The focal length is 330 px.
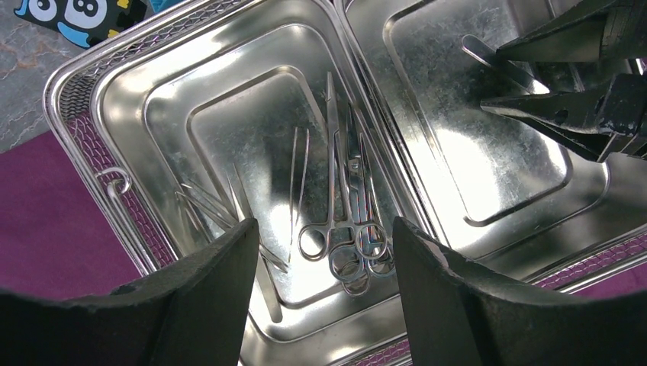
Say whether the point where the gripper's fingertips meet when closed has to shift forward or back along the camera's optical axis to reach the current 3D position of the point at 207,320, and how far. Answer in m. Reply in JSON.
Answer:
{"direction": "back", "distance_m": 0.064}

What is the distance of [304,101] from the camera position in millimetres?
243

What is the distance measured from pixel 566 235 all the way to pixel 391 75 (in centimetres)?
18.5

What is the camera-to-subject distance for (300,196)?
0.833 ft

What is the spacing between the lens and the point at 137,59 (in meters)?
0.189

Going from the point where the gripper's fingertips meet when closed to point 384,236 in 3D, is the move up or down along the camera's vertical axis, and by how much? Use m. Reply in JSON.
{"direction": "down", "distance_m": 0.022}

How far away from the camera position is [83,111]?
0.190 meters

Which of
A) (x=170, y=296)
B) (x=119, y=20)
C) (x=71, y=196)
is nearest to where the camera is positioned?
(x=170, y=296)

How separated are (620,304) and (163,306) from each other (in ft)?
0.232

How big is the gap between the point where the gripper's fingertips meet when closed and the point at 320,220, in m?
0.108

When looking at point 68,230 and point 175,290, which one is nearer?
point 175,290

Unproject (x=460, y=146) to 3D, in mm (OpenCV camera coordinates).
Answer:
(101, -29, 252)

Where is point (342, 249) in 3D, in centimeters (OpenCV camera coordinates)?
(1.1, 5.2, 25.9)

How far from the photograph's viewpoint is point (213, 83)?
0.238 meters

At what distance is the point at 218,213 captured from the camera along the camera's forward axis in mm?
253

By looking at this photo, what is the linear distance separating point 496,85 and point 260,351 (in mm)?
276

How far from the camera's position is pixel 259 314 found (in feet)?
0.879

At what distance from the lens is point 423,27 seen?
0.782ft

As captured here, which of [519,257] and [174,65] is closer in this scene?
[174,65]

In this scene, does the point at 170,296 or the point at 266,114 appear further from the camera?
the point at 266,114

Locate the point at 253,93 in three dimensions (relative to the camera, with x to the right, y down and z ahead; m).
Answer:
(-0.055, -0.066, 0.241)

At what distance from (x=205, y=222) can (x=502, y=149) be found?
236mm

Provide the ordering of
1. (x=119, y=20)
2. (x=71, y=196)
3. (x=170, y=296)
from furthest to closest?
(x=71, y=196) → (x=119, y=20) → (x=170, y=296)

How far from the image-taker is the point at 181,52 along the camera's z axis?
0.694 feet

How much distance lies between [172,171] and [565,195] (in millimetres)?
309

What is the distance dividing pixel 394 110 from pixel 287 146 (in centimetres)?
8.4

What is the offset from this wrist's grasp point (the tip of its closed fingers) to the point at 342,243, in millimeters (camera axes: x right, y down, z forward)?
(13, 28, 109)
